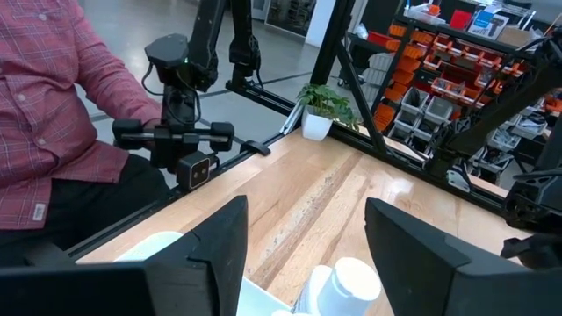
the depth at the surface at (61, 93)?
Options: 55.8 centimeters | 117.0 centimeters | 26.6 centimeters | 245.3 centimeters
55.8 centimeters
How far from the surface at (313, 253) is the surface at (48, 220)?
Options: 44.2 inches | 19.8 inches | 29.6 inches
19.8 inches
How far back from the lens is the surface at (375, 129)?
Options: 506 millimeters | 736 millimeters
736 millimeters
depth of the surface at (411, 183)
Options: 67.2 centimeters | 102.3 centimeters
67.2 centimeters
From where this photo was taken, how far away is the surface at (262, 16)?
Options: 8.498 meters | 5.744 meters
5.744 meters
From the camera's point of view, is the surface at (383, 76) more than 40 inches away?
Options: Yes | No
Yes
